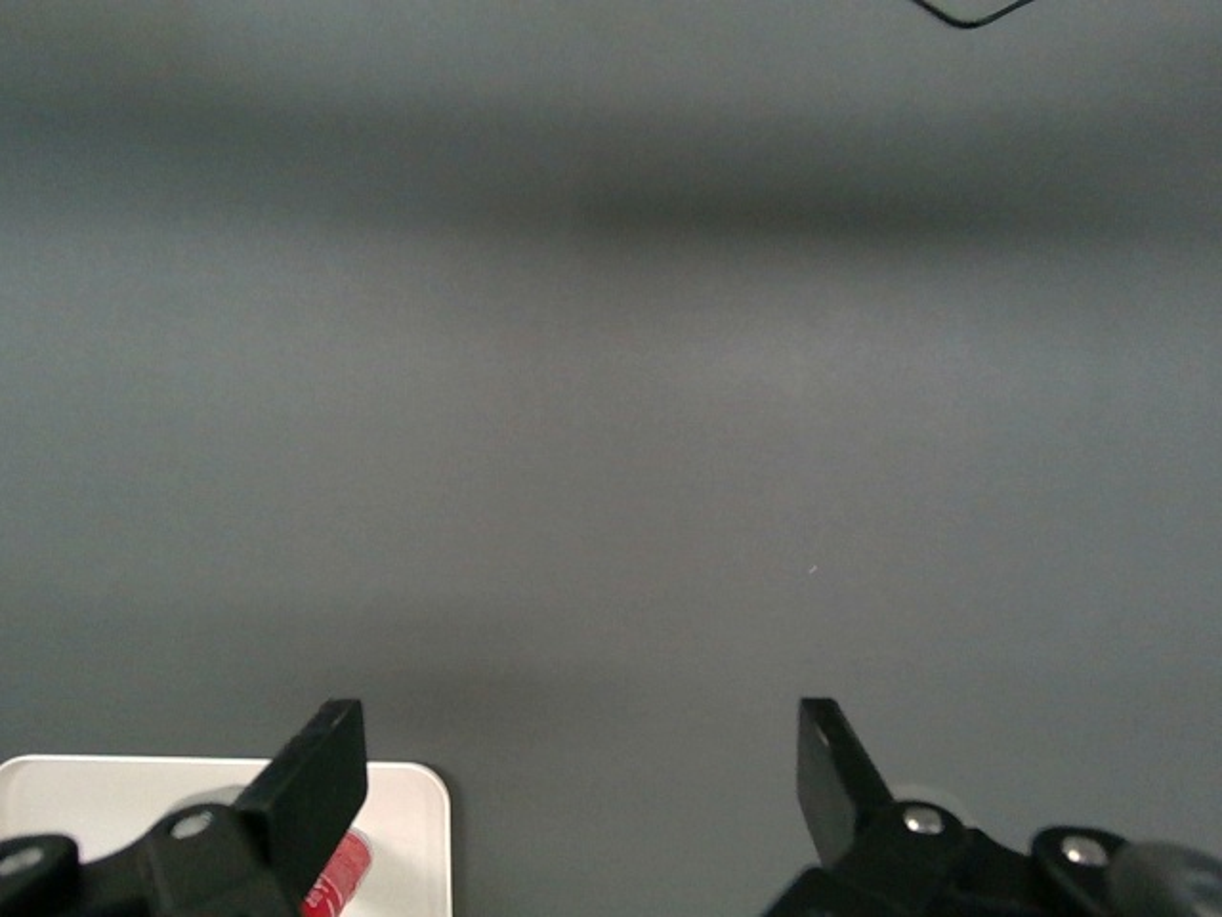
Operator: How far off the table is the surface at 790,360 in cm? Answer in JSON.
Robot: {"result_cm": 0.0}
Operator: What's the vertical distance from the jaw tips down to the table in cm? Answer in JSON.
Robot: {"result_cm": 42.5}
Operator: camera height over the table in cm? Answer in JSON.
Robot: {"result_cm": 57.9}
